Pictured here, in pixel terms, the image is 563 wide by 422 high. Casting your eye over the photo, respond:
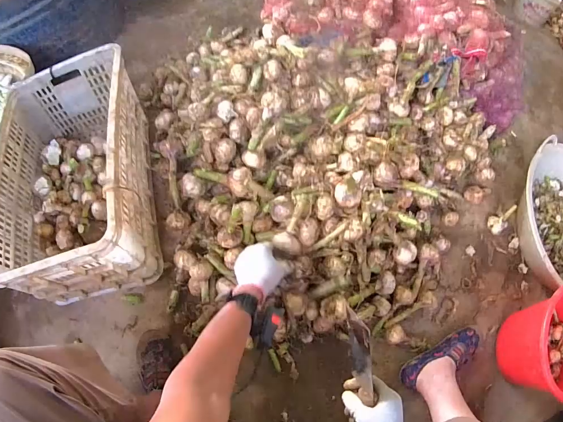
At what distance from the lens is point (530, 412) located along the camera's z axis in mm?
674

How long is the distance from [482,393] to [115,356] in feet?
3.110

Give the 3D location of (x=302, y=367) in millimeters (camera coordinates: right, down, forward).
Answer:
(44, 352, 721)

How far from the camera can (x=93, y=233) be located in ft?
2.472

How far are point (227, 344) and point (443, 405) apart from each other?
48.4 cm

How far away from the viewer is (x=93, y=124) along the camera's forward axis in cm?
88.7

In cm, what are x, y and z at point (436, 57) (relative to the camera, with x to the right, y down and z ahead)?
(39.0, -40.7, 76.5)

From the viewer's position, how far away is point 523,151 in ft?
3.328

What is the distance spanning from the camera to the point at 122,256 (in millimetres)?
593

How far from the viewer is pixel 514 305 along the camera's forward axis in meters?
0.807

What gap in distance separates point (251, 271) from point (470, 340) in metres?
0.558

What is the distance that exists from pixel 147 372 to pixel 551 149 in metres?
1.381

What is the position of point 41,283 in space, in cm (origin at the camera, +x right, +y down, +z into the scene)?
(-50.3, 13.8, 57.8)

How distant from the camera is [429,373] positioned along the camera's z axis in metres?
0.645

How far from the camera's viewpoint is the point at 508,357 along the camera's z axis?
0.682 m

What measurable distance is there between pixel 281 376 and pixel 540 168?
41.69 inches

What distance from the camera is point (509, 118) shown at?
96.7cm
